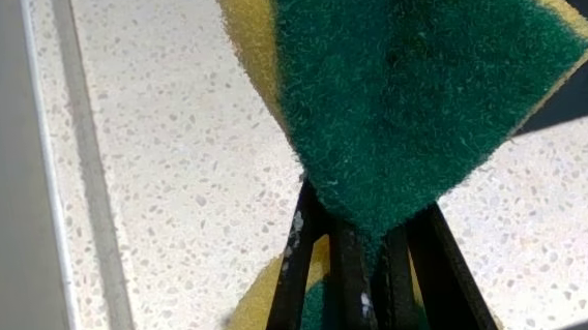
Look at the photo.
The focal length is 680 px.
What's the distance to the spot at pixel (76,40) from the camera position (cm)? 38.1 cm
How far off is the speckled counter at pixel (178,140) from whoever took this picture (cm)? 35.7 cm
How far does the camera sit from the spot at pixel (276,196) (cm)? 33.9 cm
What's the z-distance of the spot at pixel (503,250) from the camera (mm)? 319 mm
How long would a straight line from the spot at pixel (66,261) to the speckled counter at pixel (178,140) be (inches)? 4.0 in
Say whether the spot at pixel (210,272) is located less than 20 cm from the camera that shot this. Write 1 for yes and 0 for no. 0
